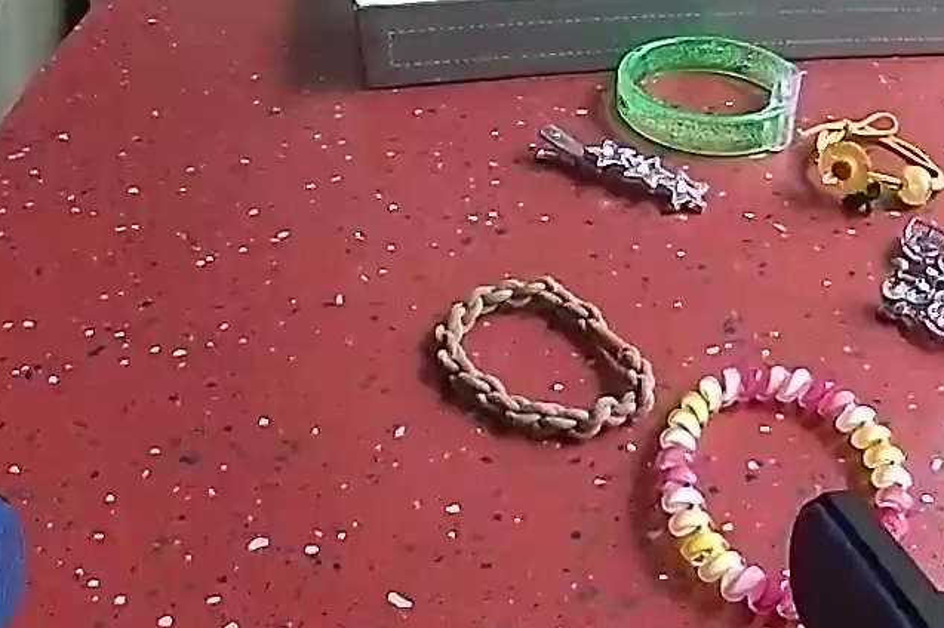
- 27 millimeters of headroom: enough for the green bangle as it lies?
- yes
